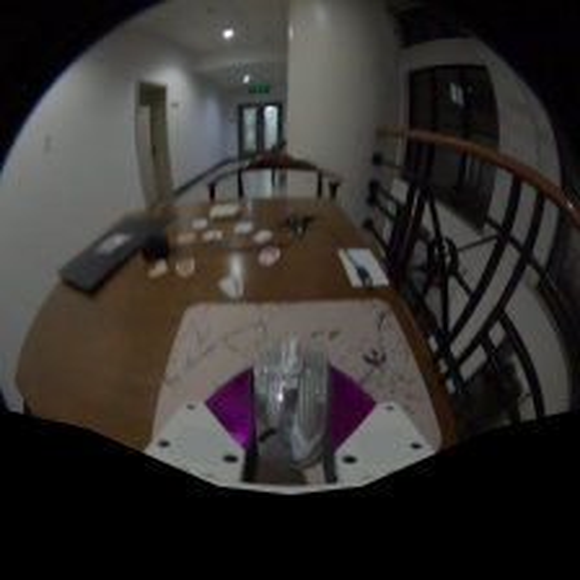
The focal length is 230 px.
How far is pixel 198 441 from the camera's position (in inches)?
2.99

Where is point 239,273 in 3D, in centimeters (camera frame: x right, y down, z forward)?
(-7.7, -2.4, 33.8)

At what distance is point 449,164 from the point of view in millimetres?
3226

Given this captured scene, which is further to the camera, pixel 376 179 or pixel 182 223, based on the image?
pixel 376 179

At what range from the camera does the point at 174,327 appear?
25.0cm

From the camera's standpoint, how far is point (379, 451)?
0.234 feet

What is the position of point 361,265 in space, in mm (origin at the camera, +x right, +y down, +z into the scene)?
(117, -39, 362)

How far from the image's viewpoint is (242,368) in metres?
0.21

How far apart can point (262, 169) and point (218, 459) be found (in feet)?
4.52

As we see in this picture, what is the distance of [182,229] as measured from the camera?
47.2 cm

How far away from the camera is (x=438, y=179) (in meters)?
3.64

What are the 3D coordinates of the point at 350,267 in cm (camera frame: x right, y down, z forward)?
(9.7, -3.4, 35.5)

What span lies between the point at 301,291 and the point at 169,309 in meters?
0.18

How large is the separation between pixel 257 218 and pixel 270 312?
30.3 cm

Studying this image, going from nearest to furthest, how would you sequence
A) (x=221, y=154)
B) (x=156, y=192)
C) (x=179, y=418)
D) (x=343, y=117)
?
(x=179, y=418)
(x=343, y=117)
(x=156, y=192)
(x=221, y=154)

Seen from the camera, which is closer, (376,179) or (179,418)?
(179,418)

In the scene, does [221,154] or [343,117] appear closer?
[343,117]

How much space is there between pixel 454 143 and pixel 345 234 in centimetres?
61.9

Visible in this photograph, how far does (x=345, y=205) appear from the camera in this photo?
4.881 ft

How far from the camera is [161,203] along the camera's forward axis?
3.11m

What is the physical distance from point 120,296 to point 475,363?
2044mm

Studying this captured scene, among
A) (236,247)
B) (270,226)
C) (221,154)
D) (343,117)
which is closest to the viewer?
(236,247)

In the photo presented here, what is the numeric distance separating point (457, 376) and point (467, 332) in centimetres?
150.8
